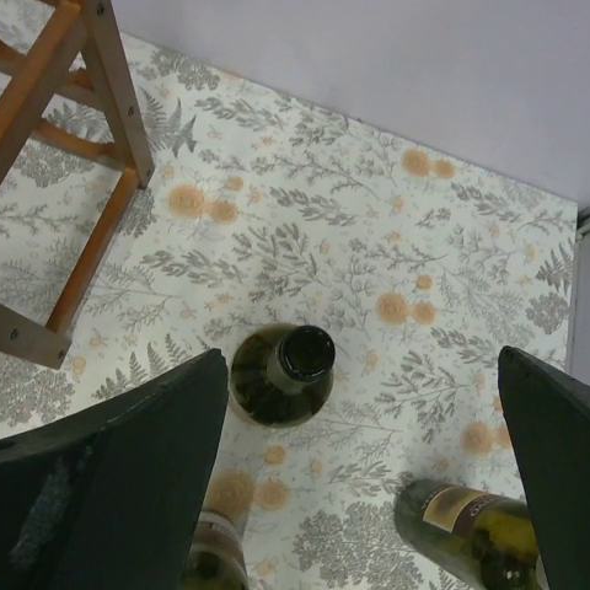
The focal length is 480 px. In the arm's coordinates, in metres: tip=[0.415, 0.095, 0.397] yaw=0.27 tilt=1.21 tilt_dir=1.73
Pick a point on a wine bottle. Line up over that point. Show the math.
Wine bottle: at (280, 368)
Going straight down, the gripper lands at: (287, 415)
Gap right in the image ≈ -0.014 m
Gap up in the image ≈ 0.015 m
Image right, in the arm's axes = (cos(yaw), sin(yaw)) = (cos(0.27), sin(0.27)) = (0.964, 0.267)
Image up, in the arm's axes = (-sin(yaw), cos(yaw)) = (-0.267, 0.964)
Move = gap right × image right + gap up × image up = -0.014 × (0.964, 0.267) + 0.015 × (-0.267, 0.964) = (-0.018, 0.011) m
Goal = tip + move = (0.415, 0.095) + (-0.018, 0.011) = (0.397, 0.106) m
Distance to move = √((-0.018)² + 0.011²) = 0.021 m
Lined up to begin with (within 0.02 m)? 0.021 ≥ 0.02, so no
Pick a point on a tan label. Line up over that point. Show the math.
Tan label: at (452, 507)
Going straight down, the gripper lands at: (287, 415)
Gap right in the image ≈ 0.151 m
Gap up in the image ≈ -0.067 m
Image right, in the arm's axes = (cos(yaw), sin(yaw)) = (cos(0.27), sin(0.27)) = (0.964, 0.267)
Image up, in the arm's axes = (-sin(yaw), cos(yaw)) = (-0.267, 0.964)
Move = gap right × image right + gap up × image up = 0.151 × (0.964, 0.267) + (-0.067) × (-0.267, 0.964) = (0.163, -0.024) m
Goal = tip + move = (0.415, 0.095) + (0.163, -0.024) = (0.578, 0.071) m
Distance to move = √(0.163² + (-0.024)²) = 0.165 m
Lined up to begin with (within 0.02 m)? 0.165 ≥ 0.02, so no
